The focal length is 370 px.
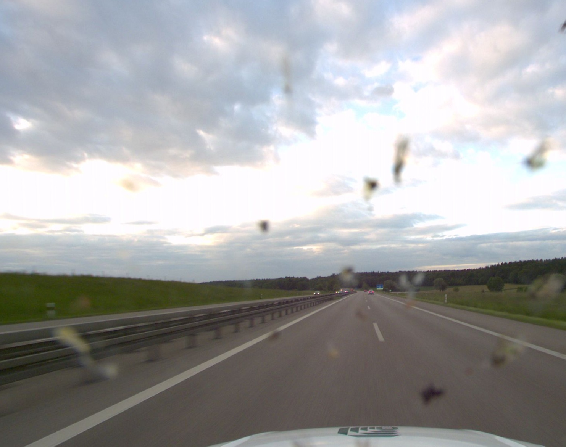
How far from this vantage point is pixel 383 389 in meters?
5.09

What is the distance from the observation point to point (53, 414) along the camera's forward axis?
5.12 metres

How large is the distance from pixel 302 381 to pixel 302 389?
41cm

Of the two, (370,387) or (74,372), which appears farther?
(74,372)

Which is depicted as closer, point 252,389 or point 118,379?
point 252,389

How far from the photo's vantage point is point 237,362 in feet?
25.9

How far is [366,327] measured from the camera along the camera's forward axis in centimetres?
1352

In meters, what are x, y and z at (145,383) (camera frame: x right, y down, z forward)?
(-2.20, 2.62, 6.38)

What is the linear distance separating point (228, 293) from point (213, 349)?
208 ft

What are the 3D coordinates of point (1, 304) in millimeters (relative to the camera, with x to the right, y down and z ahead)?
(-18663, 5801, 29491)

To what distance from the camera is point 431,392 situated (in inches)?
185

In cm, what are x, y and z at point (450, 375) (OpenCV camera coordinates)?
(285, 253, 560)

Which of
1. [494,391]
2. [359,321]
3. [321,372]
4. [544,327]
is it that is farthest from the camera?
[359,321]

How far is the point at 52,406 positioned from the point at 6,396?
5.36 ft

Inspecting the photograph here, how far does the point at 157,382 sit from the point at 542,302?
19.7 m

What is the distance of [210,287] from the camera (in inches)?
2812

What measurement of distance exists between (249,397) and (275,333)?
7.61m

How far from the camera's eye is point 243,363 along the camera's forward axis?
7543 mm

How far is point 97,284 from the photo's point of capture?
46.9 meters

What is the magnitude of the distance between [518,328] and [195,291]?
55374 millimetres

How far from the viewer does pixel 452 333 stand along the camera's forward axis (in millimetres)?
11095

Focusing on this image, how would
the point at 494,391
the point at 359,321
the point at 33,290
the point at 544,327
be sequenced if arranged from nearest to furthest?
the point at 494,391 < the point at 544,327 < the point at 359,321 < the point at 33,290

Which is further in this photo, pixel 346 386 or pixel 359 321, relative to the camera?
pixel 359 321
